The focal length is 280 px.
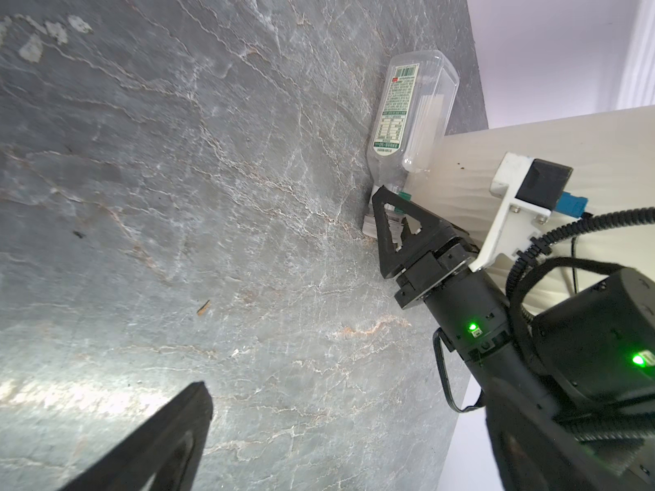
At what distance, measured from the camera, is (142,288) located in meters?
0.163

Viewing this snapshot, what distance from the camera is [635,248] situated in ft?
0.597

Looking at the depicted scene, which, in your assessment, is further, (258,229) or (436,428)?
(436,428)

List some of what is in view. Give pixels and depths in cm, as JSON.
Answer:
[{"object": "bin wall", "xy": [603, 140], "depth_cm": 20.8}]

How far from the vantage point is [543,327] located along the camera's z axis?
0.170 meters

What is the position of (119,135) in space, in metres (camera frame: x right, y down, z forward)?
(-0.104, -0.052, 0.144)

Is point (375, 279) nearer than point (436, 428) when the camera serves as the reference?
Yes

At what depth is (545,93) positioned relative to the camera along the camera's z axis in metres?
0.463

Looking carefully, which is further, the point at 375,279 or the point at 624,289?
the point at 375,279

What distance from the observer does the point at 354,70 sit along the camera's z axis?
0.820 feet

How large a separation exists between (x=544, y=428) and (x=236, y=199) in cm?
18.6

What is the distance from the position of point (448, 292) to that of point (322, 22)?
0.726ft

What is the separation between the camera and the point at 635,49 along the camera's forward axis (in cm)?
36.7

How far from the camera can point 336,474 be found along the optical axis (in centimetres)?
34.1

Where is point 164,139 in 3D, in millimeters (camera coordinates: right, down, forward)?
(-90, -55, 158)

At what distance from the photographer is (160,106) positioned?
0.505ft

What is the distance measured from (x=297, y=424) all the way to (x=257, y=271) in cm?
16.0

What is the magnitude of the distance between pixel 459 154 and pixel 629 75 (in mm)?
367
